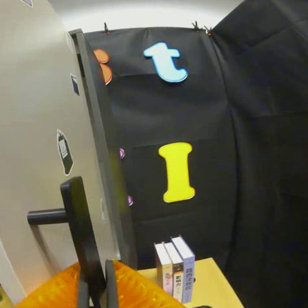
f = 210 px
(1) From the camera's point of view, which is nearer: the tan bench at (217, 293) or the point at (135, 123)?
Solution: the tan bench at (217, 293)
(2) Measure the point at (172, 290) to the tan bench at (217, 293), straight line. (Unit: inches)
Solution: 7.4 inches
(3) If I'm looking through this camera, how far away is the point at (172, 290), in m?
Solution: 0.525 meters
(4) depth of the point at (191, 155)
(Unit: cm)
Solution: 99.6 centimeters
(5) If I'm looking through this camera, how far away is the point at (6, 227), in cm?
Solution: 8.3 centimeters
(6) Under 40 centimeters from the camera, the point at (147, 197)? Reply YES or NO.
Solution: NO
